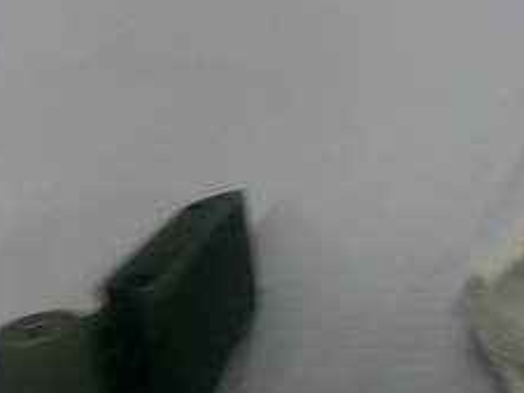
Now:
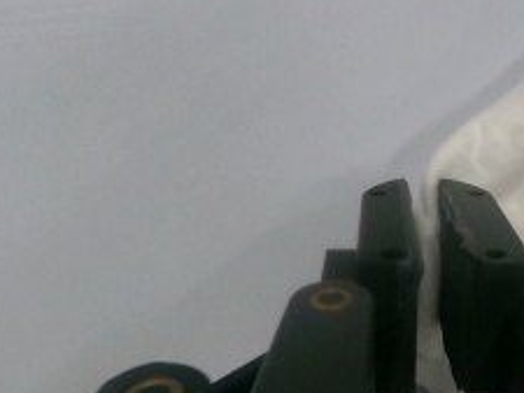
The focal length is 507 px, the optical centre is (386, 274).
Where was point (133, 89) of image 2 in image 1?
out of view
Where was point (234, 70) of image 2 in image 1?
out of view
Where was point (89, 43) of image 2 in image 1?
out of view
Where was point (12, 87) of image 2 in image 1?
out of view
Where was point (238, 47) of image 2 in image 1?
out of view
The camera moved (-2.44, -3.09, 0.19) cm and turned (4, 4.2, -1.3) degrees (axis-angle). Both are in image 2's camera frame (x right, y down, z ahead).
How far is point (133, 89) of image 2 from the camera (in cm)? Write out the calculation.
In image 1: out of view, so can't triangulate
Depth by eye: about 11.5 cm
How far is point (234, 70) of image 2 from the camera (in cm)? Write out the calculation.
In image 1: out of view, so can't triangulate
Depth by eye: about 11.8 cm
